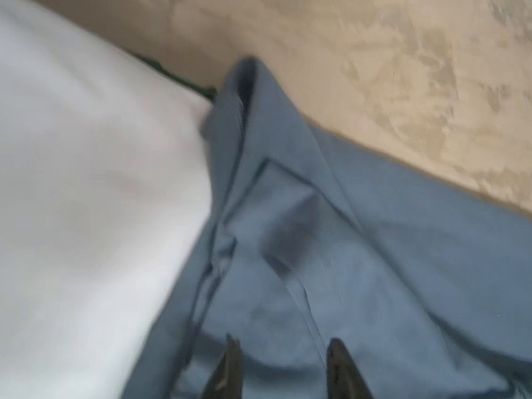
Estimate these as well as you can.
**Is a right pan the correct fix for the white pillow @ x=29, y=185 being off-centre?**
No

**Suppose the picture is rotated 270 degrees clockwise. Is the white pillow @ x=29, y=185 then in the bottom or top half?**
Bottom

